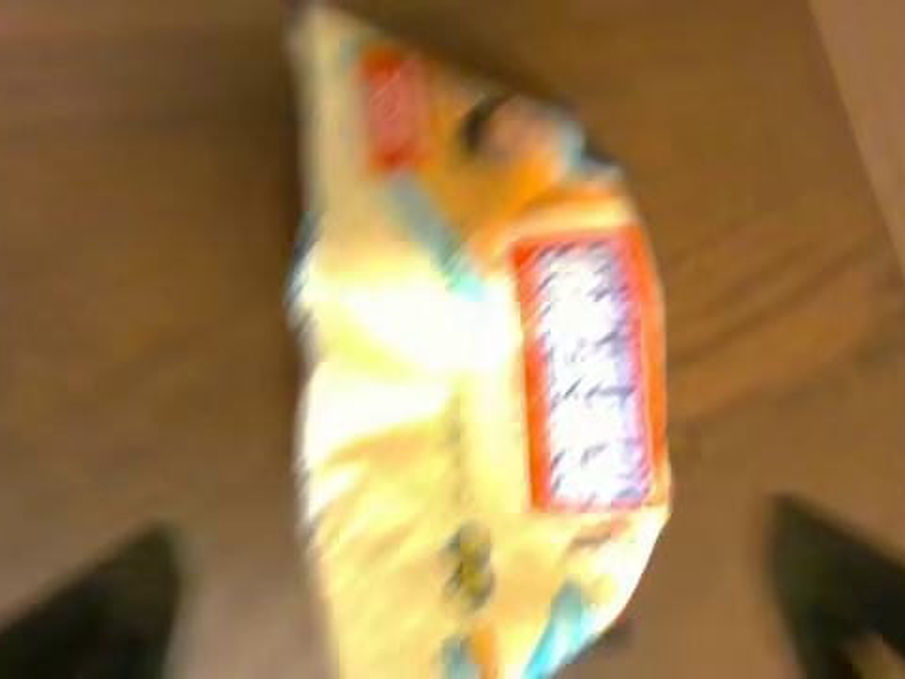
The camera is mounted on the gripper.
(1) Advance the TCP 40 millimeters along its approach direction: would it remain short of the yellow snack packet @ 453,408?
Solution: yes
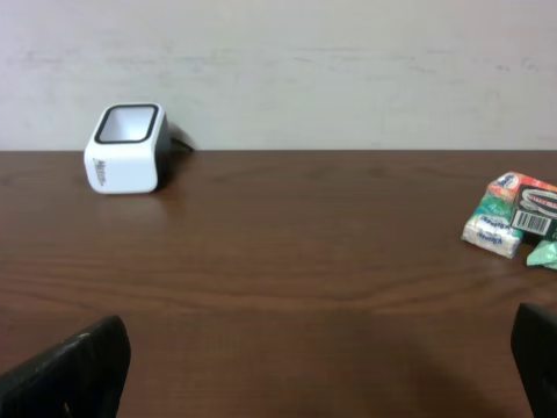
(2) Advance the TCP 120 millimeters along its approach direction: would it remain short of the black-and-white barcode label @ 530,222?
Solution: yes
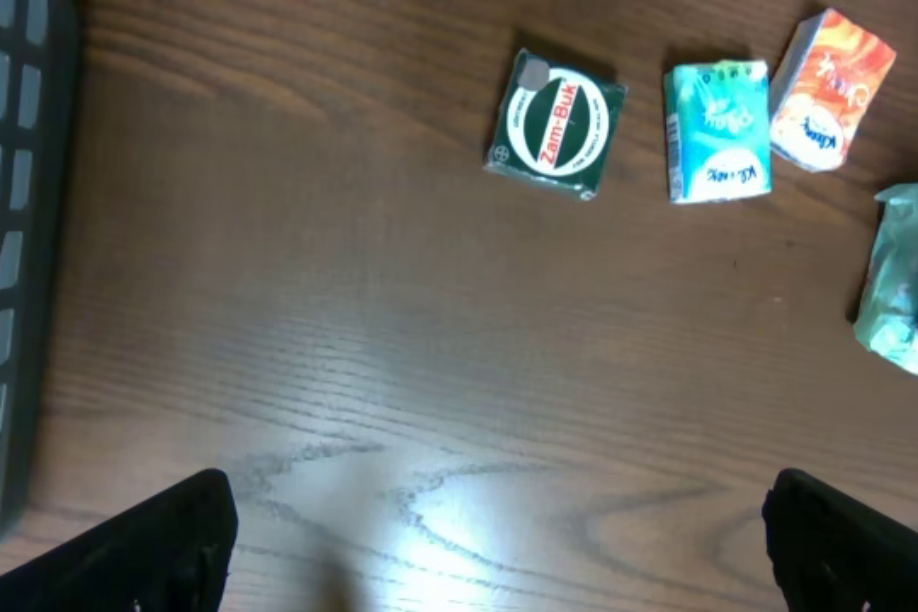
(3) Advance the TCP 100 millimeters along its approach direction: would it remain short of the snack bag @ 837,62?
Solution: yes
